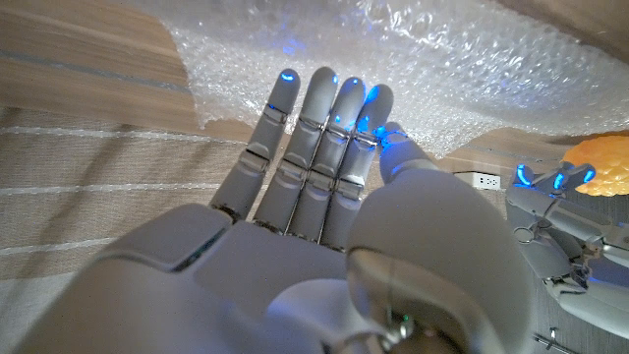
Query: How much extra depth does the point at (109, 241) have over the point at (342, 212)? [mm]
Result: 361 mm.
